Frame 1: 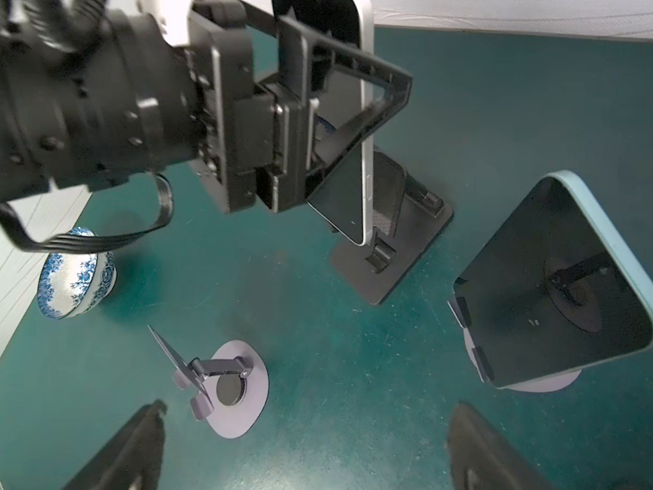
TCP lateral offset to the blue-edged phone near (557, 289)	right: 11 cm
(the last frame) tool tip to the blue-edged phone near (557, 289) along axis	7 cm
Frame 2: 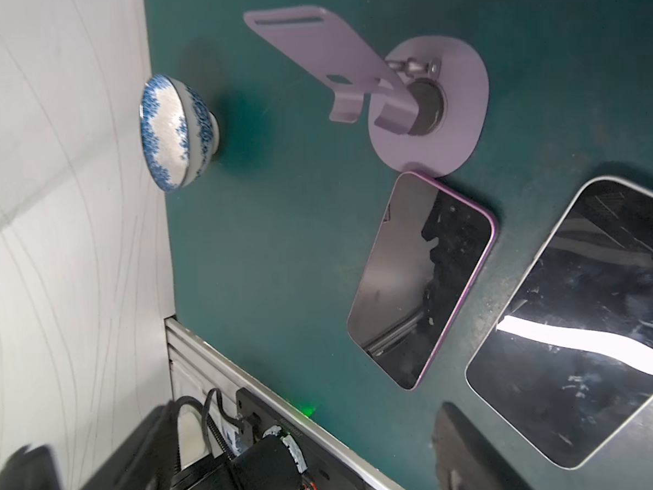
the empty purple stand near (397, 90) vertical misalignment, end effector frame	up: 6 cm
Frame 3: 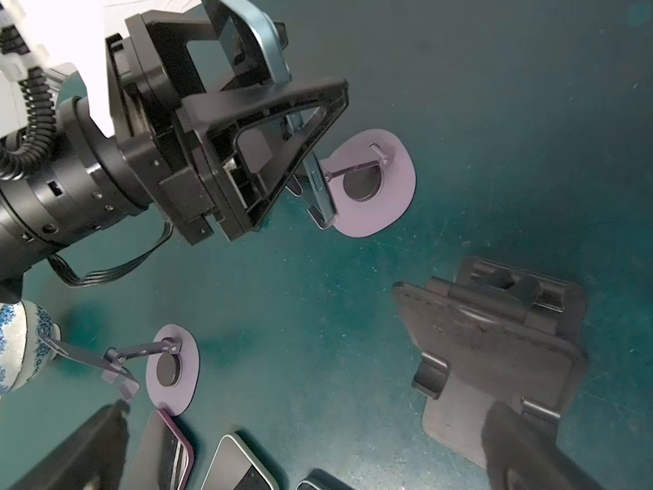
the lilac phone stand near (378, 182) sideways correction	right: 6 cm
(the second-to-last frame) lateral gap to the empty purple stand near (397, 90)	right: 5 cm
